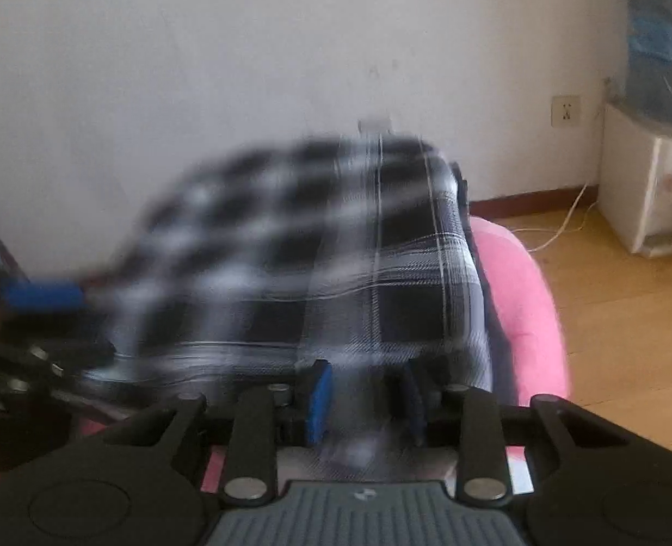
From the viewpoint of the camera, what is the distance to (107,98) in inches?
39.96

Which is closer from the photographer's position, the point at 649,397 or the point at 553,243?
the point at 649,397

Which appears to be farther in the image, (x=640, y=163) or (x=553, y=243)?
(x=553, y=243)

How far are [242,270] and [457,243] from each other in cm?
10.1

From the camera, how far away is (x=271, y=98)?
1.007 m

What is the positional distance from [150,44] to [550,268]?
49.12 inches

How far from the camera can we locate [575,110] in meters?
0.924

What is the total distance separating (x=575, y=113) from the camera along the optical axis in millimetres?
931

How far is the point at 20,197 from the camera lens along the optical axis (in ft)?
4.159

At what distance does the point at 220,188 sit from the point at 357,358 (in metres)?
0.172

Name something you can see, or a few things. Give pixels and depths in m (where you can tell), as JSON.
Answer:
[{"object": "white wall", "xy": [249, 48], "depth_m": 0.919}, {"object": "pink mat", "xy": [521, 292]}, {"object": "wooden floor", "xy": [657, 330], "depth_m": 0.719}, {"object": "socket", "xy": [566, 110], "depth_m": 0.929}, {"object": "plaid garment", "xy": [303, 265], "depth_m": 0.184}, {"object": "water dispenser", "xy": [663, 178]}]

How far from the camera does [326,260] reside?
183 mm

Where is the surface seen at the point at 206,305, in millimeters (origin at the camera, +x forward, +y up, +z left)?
(179, -15, 59)

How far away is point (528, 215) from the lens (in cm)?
112.3

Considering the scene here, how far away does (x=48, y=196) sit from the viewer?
1256mm

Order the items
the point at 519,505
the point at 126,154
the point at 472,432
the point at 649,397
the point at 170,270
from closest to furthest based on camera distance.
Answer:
the point at 519,505 → the point at 472,432 → the point at 170,270 → the point at 649,397 → the point at 126,154

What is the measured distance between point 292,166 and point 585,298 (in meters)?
0.882

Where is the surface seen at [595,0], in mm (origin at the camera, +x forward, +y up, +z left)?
(710, 715, -647)
